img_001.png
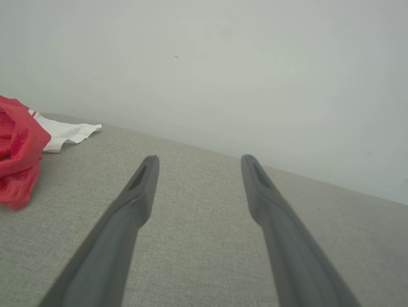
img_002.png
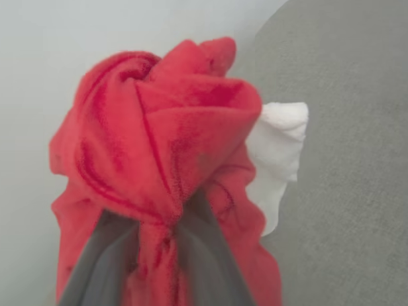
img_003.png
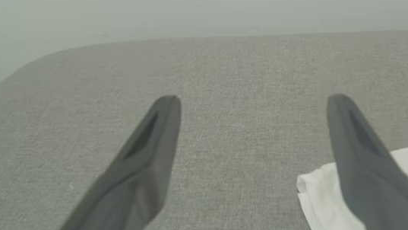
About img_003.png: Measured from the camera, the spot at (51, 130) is 13.7 inches away.
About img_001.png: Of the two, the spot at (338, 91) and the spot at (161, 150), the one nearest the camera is the spot at (161, 150).
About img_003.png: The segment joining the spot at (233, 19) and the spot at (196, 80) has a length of 11.2 inches.
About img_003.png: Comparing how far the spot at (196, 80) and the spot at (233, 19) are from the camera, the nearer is the spot at (196, 80).
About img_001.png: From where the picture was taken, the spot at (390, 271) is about 11.7 inches away.
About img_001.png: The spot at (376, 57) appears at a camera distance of 20.1 inches.
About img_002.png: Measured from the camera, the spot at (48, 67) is 15.8 inches away.
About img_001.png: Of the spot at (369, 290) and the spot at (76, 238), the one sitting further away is the spot at (369, 290).
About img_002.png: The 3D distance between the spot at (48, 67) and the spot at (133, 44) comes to 5.7 inches.
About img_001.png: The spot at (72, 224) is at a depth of 9.3 inches.
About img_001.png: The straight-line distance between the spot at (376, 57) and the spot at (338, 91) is 4.7 inches.
